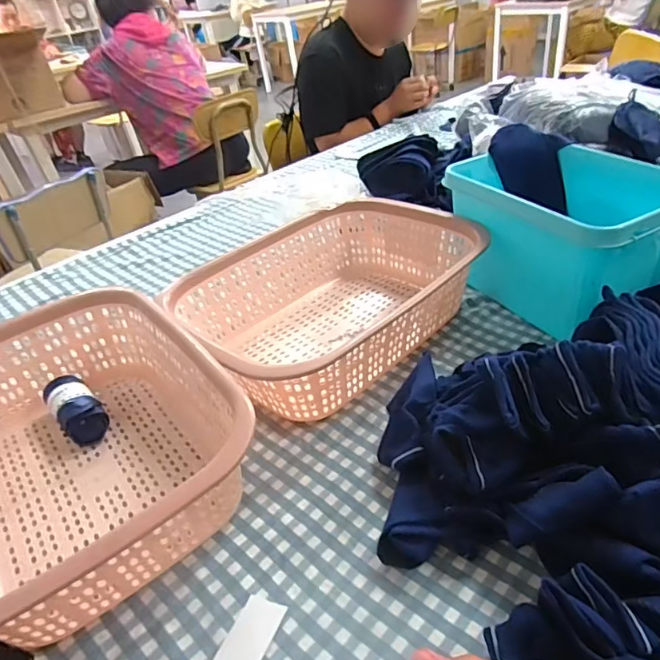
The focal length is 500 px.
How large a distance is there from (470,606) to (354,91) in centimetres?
144.4

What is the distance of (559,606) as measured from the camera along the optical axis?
29.3 centimetres

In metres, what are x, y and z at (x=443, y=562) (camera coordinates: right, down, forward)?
(0.094, 0.194, 0.394)

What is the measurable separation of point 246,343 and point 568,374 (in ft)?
1.390

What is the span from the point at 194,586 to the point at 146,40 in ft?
7.959

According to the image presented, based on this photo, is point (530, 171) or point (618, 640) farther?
point (530, 171)

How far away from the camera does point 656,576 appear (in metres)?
0.297

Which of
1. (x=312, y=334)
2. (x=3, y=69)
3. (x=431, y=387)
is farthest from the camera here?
(x=3, y=69)

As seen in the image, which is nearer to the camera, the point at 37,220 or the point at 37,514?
the point at 37,514

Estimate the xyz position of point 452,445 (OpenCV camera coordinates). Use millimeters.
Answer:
(101, 95, 394)

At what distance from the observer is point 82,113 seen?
2372mm

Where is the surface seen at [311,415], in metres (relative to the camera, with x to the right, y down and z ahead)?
(-0.018, 0.093, 0.534)

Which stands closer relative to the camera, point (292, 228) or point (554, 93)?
point (292, 228)

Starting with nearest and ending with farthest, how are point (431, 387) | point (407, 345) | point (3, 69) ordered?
point (431, 387), point (407, 345), point (3, 69)

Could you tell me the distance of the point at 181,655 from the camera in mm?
370

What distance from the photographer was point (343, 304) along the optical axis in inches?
28.81

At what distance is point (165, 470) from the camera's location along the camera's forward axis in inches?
20.23

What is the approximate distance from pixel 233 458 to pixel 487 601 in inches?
8.77

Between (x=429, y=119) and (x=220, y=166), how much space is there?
1133 millimetres

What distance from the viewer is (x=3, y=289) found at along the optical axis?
926 millimetres

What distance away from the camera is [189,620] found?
0.391m

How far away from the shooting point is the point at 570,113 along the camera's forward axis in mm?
869

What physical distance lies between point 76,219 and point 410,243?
1.304m
